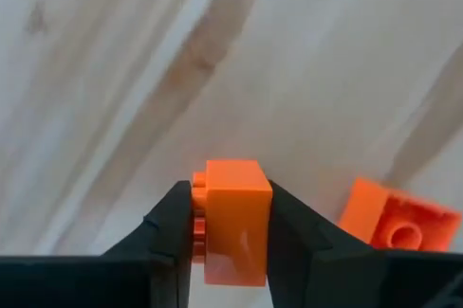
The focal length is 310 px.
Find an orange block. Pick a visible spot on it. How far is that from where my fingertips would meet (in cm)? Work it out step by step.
Where the fingertips would meet: at (227, 198), depth ≈ 11.0 cm
Orange block: at (231, 219), depth ≈ 8.7 cm
Ahead = object depth − fingertip depth = 8.7 − 11.0 = -2.3 cm
Right of the fingertips ≈ -0.1 cm
Down from the fingertips ≈ 0.2 cm
Straight-line distance = √(ahead² + right² + down²) = √((-2.3)² + (-0.1)² + 0.2²) = 2.3 cm
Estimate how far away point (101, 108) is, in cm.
12.2
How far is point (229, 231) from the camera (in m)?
0.088
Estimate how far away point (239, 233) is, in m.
0.088
